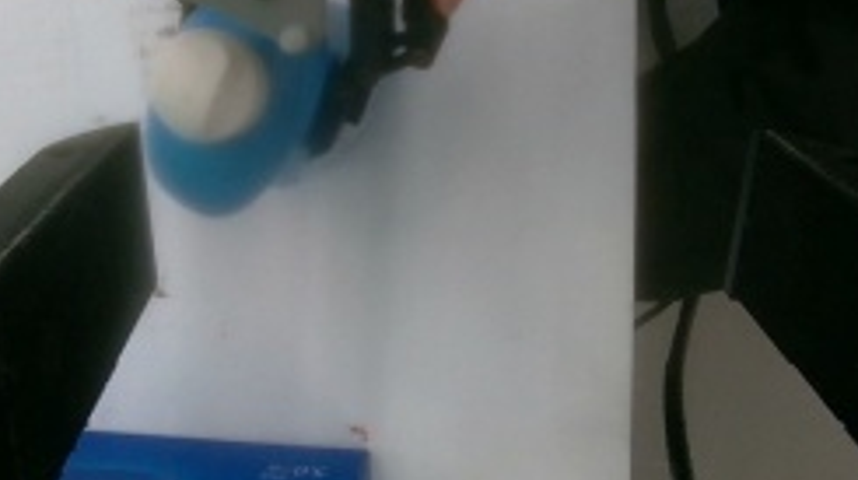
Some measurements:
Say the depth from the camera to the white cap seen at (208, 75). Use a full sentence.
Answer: From where the picture was taken, the white cap seen at (208, 75) is about 21.4 cm away.
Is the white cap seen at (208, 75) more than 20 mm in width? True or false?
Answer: true
